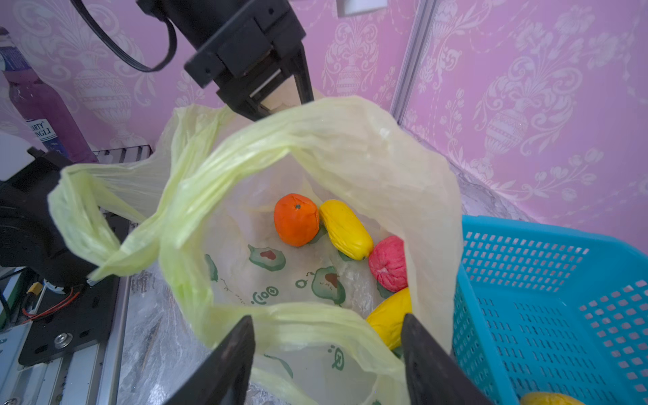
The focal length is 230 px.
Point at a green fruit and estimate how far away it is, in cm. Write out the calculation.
Location: (268, 258)
Endpoints: (250, 253), (285, 263)
Size in pixels = √((285 − 250)² + (263 − 253)²) = 36 px
Actual size ≈ 5.6 cm
Depth = focal length × actual size / size in pixels = 230 × 5.6 / 36 = 35.8 cm
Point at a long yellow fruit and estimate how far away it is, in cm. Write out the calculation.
Location: (349, 237)
Endpoints: (325, 201), (364, 258)
Size in pixels = √((364 − 325)² + (258 − 201)²) = 69 px
Actual size ≈ 10.8 cm
Depth = focal length × actual size / size in pixels = 230 × 10.8 / 69 = 36.0 cm
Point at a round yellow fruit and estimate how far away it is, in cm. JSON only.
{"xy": [385, 318], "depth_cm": 26.2}
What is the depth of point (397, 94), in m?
0.749
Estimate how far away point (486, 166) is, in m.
0.573
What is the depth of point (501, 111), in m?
0.519
